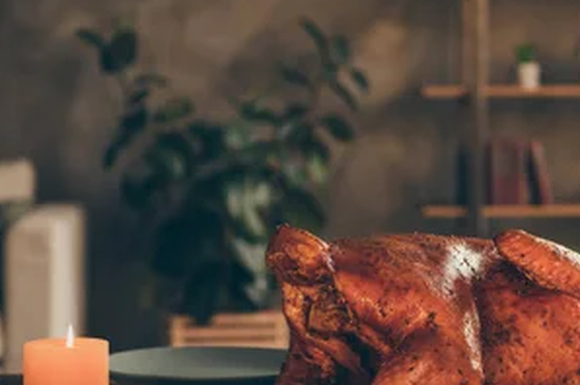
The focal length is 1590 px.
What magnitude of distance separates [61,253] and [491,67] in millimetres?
1616

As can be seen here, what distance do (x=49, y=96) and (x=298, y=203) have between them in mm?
1009

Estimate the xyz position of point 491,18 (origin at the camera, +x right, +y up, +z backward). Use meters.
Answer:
(0.65, 0.56, -5.12)

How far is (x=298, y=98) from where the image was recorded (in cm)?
516

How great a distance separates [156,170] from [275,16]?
31.4 inches

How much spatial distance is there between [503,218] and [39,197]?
1.51 metres

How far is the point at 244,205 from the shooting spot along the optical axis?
4.60m

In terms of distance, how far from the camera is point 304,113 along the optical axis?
193 inches

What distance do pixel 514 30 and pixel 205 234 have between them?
126 cm

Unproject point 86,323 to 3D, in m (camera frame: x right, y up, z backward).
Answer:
(-0.65, -0.42, -5.16)

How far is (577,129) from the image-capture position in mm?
5145

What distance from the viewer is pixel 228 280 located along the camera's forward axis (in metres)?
4.62

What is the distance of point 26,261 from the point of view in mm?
4204

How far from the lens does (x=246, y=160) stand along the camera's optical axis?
4661mm

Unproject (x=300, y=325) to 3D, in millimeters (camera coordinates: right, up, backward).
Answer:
(11, -138, -1652)

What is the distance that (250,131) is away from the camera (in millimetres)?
4705

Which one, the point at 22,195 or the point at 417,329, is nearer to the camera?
the point at 417,329

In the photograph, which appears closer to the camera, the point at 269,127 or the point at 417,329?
the point at 417,329

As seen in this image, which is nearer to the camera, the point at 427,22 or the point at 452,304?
the point at 452,304

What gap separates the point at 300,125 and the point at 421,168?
54cm

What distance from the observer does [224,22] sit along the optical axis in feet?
17.0
